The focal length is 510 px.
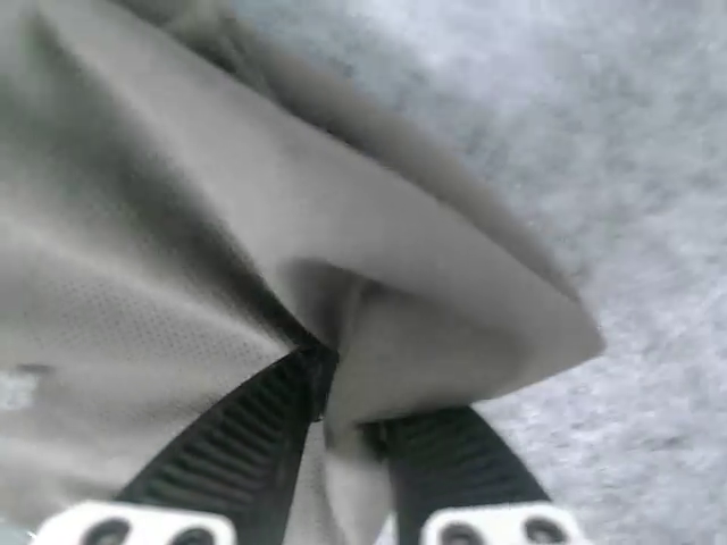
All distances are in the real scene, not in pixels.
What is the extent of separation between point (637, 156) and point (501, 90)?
0.099 feet

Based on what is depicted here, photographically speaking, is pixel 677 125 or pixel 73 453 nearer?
pixel 677 125

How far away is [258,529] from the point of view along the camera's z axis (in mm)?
78

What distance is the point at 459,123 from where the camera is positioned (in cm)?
9.6

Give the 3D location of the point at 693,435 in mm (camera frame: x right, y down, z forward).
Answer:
(87, 44, 141)

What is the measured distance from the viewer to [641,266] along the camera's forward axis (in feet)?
0.366

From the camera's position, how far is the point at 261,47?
0.094 m

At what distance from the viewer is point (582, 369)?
12.6cm

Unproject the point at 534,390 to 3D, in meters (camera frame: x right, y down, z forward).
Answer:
(0.040, 0.029, 0.129)

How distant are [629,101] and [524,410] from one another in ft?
0.263

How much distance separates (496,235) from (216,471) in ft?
0.228

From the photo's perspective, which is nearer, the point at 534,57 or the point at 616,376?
the point at 534,57

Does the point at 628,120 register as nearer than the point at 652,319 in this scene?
Yes

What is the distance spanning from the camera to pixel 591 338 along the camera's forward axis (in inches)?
4.74

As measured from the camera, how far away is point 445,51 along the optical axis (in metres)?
0.089

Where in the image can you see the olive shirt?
(228, 215)

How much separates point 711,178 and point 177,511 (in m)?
0.113

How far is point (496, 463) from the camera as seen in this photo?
9.0 centimetres
